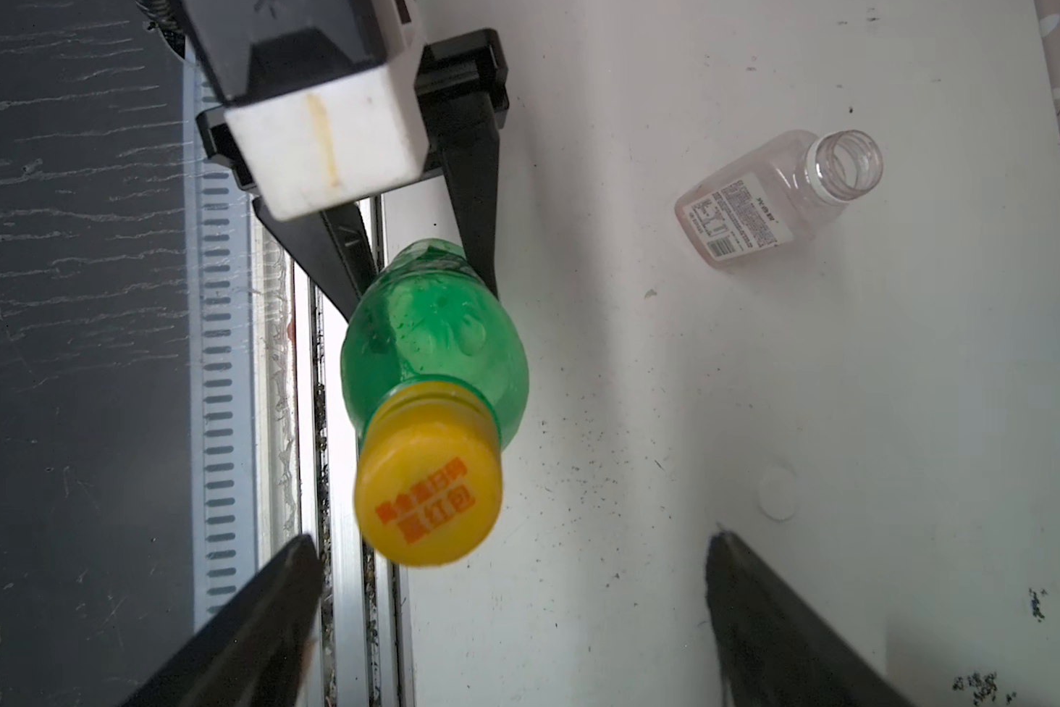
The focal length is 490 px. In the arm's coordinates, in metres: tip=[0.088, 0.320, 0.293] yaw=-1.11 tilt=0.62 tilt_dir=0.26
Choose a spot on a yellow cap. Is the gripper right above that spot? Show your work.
Yellow cap: at (428, 484)
Going straight down, the gripper lands at: (464, 405)
Offset right in the picture ~ -0.018 m
Offset up in the picture ~ 0.013 m (measured in the arm's xy plane; from this camera angle, the point appears below the landing spot)
Picture right, in the arm's axes = (cos(yaw), sin(yaw)) = (cos(-1.11), sin(-1.11)) = (0.445, -0.896)
Picture up, in the arm's axes = (-sin(yaw), cos(yaw)) = (0.896, 0.445)
Move = offset right * picture right + offset up * picture up = -0.018 * (0.445, -0.896) + 0.013 * (0.896, 0.445) = (0.004, 0.022) m
Target = tip + move = (0.088, 0.320) + (0.004, 0.022) = (0.092, 0.342) m
Distance to move = sqrt(0.004**2 + 0.022**2) = 0.022 m
Lined up (within 0.02 m)? 0.022 >= 0.02, so no
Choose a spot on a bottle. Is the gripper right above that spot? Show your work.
Bottle: at (767, 201)
Going straight down, the gripper lands at: (464, 405)
Offset right in the picture ~ 0.193 m
Offset up in the picture ~ 0.132 m
Picture right, in the arm's axes = (cos(yaw), sin(yaw)) = (cos(-1.11), sin(-1.11)) = (0.445, -0.896)
Picture up, in the arm's axes = (-sin(yaw), cos(yaw)) = (0.896, 0.445)
Move = offset right * picture right + offset up * picture up = 0.193 * (0.445, -0.896) + 0.132 * (0.896, 0.445) = (0.204, -0.114) m
Target = tip + move = (0.088, 0.320) + (0.204, -0.114) = (0.292, 0.206) m
Distance to move = sqrt(0.204**2 + (-0.114)**2) = 0.234 m
Lined up (within 0.02 m)? 0.234 >= 0.02, so no
